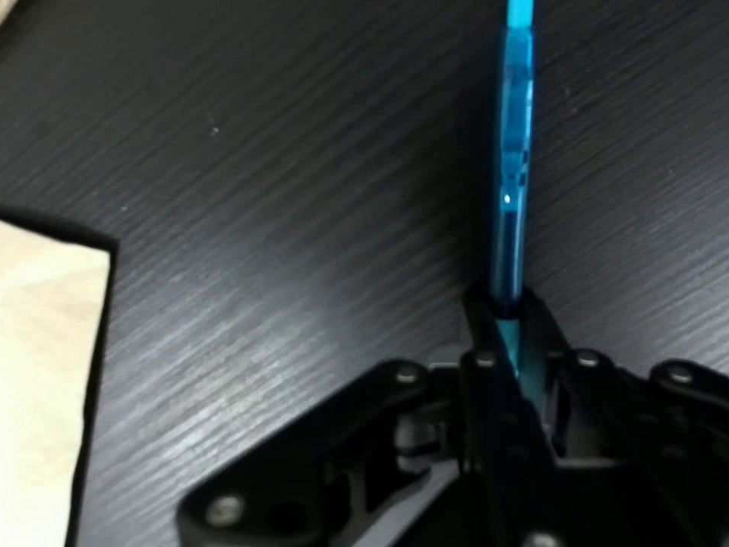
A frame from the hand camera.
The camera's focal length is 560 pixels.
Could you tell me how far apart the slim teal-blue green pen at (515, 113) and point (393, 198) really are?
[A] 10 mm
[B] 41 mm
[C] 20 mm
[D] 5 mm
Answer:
B
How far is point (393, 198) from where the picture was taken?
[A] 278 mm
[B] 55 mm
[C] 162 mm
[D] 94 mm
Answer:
C
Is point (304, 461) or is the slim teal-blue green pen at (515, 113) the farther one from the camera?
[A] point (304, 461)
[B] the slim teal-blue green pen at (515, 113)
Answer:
B
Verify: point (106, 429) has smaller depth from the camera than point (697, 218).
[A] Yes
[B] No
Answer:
B
